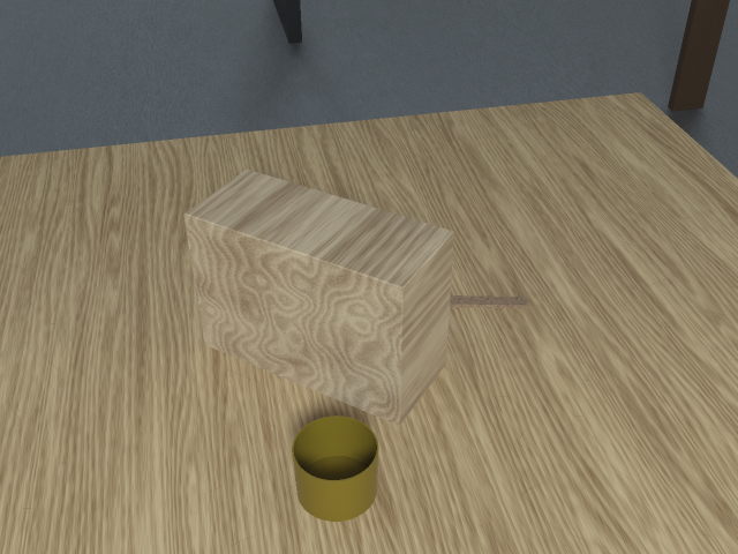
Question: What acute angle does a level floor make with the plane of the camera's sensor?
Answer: 53°

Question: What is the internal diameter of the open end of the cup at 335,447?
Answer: 55 mm

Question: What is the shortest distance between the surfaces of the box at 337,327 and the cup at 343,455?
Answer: 43 mm

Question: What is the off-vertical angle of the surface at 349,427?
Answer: 1°

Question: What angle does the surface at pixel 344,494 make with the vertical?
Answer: 1°

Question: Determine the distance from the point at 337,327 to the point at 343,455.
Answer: 90 mm

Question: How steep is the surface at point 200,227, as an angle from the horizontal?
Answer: 90°

